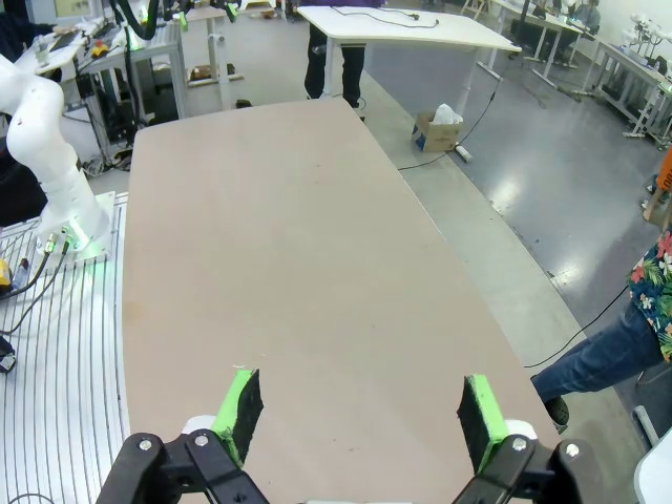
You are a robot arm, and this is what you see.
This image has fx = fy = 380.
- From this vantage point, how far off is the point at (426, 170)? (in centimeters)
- 236.6cm
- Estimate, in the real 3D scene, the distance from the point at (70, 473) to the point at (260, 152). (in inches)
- 31.7in
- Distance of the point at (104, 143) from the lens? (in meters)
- 2.041m
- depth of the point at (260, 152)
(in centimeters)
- 85.0cm
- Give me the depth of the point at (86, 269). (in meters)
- 0.776m
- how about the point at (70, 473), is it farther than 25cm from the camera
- yes
